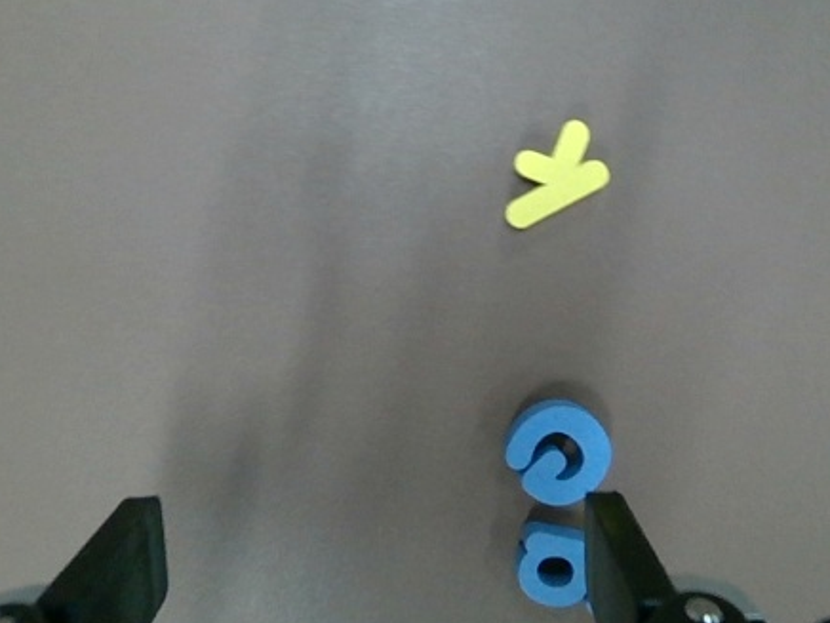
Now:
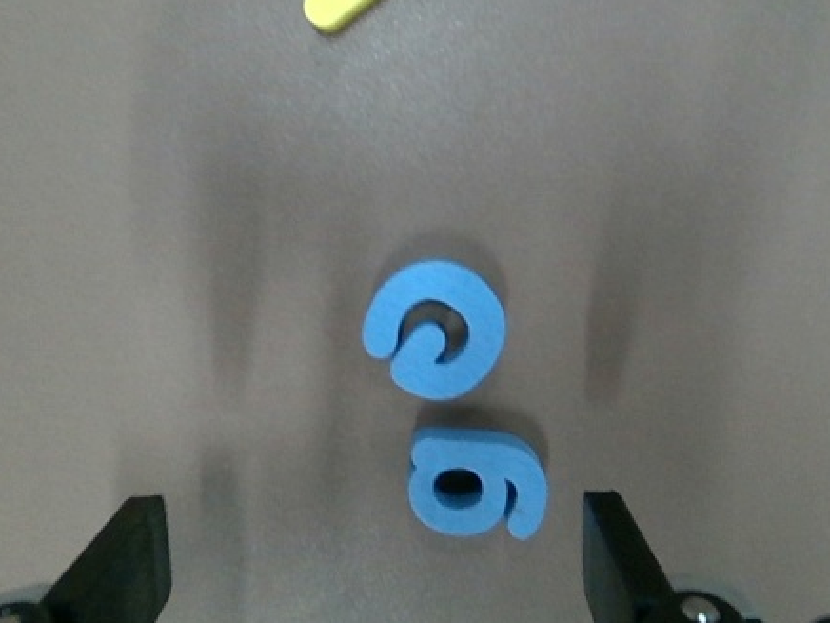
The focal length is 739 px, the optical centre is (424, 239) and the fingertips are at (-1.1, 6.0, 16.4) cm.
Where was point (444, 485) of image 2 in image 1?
[545, 567]
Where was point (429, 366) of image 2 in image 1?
[550, 480]
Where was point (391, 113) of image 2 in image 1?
[553, 292]
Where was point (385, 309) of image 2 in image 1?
[527, 434]
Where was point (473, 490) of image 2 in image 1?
[564, 573]
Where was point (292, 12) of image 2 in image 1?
[493, 209]
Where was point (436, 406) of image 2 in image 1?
[548, 509]
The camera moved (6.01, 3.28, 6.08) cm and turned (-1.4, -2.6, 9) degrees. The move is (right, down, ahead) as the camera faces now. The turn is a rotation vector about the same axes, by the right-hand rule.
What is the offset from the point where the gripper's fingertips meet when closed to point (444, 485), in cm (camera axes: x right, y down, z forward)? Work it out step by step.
Match in image 1: (545, 567)
Lens distortion: small
Without the rotation = (545, 567) rotated by (1.4, 2.6, -9) degrees = (627, 523)
Parallax in x = 627 - 444 = 183 px
Pixels from centre = 627 - 424 = 203 px
Depth = (focal length × move right - pixels from centre × move ahead) / parallax = (739 × 6.01 - 203 × 6.08) / 183 = (4441.39 - 1234.24) / 183 = 3207.15 / 183 = 17.5 cm
Right of the camera = (x - centre x) × depth / focal length = (444 - 424) × 17.5 / 739 = 0.5 cm
Down from the camera = (y - centre y) × depth / focal length = (485 - 239) × 17.5 / 739 = 5.8 cm
From the fingertips = (right, down, depth) - fingertips = (0.5, 5.8, 17.5) - (-1.1, 6.0, 16.4) = (1.6, -0.2, 1.1) cm
Between the fingers? maybe
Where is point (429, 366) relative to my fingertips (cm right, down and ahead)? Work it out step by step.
Match in image 1: (550, 480)
Lens distortion: small
Without the rotation = (550, 480) rotated by (1.4, 2.6, -9) degrees = (619, 437)
Parallax in x = 619 - 429 = 190 px
Pixels from centre = 619 - 424 = 195 px
Depth = (focal length × move right - pixels from centre × move ahead) / parallax = (739 × 6.01 - 195 × 6.08) / 190 = (4441.39 - 1185.6) / 190 = 3255.79 / 190 = 17.1 cm
Right of the camera = (x - centre x) × depth / focal length = (429 - 424) × 17.1 / 739 = 0.1 cm
Down from the camera = (y - centre y) × depth / focal length = (366 - 239) × 17.1 / 739 = 2.9 cm
From the fingertips = (right, down, depth) - fingertips = (0.1, 2.9, 17.1) - (-1.1, 6.0, 16.4) = (1.2, -3.1, 0.7) cm
Between the fingers? no
